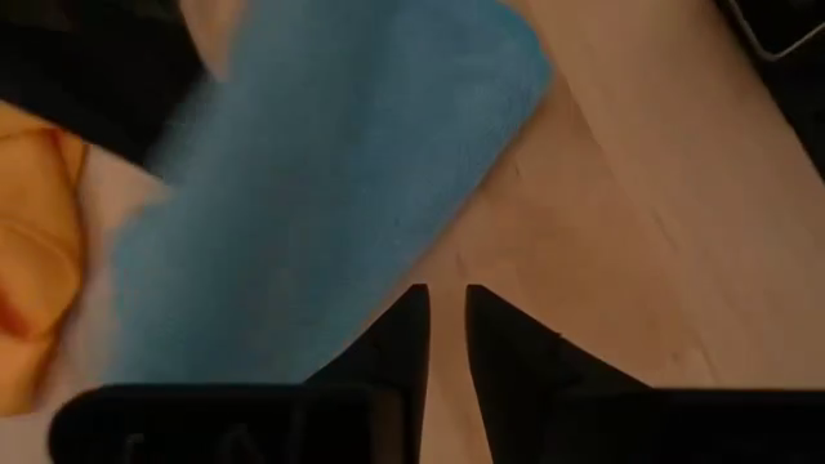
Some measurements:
Were the orange microfiber towel at (41, 150) exchanged with an item placed at the very middle of the picture, in which direction, right or left, would the item be carried? left
Which border of the frame, right or left, lies furthest from the orange microfiber towel at (41, 150)? right
